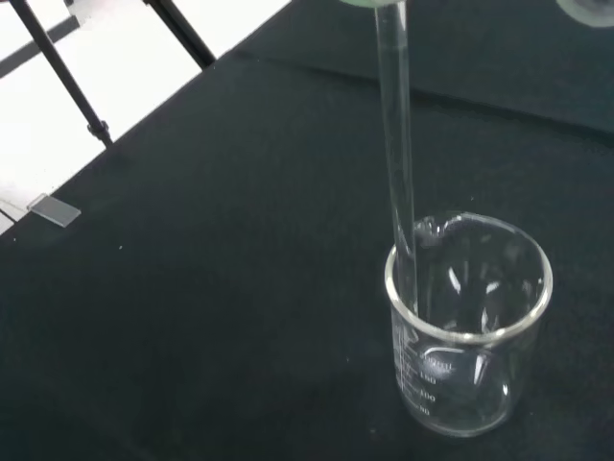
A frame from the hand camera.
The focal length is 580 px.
The point at [63, 159] has a depth from the camera of 67.5 in.
In this image, the depth of the point at [117, 107] is roughly 72.5 in.
Measured from the camera, the closer of the point at [321, 258] and the point at [243, 43] is the point at [321, 258].
The direct distance between the point at [31, 342] and the point at [243, 43] works out to 13.9 in.
The actual distance between the point at [63, 159] and the point at [4, 394] is close to 58.8 in.
